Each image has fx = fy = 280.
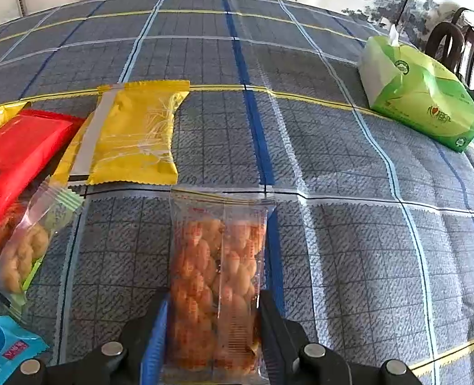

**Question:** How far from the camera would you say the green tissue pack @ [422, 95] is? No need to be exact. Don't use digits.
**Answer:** twenty-one centimetres

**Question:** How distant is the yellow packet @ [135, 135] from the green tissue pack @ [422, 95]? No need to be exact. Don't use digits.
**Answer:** twenty-five centimetres

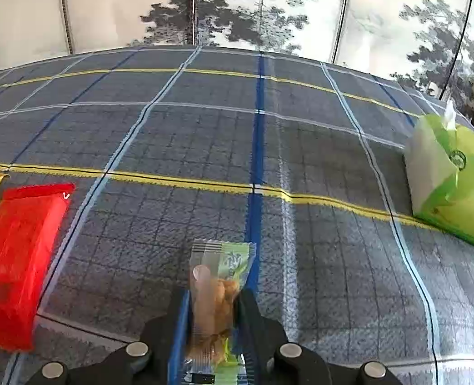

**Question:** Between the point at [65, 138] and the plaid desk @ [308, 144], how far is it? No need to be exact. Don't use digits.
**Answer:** twenty-one centimetres

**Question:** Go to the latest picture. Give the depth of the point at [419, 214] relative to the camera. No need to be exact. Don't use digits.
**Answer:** eighteen centimetres

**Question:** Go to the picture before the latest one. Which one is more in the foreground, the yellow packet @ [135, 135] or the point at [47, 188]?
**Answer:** the point at [47, 188]

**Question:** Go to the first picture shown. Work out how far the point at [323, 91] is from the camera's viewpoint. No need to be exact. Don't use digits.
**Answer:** twenty-five centimetres

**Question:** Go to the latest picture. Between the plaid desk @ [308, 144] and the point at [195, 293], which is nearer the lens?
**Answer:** the point at [195, 293]

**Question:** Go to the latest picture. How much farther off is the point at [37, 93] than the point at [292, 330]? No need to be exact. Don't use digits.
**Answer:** eighteen centimetres

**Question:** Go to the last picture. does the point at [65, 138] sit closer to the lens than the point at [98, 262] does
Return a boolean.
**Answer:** false

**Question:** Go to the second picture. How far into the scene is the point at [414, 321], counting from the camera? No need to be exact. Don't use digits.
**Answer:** twelve centimetres

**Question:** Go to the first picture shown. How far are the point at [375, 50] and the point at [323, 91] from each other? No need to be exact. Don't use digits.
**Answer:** eight centimetres

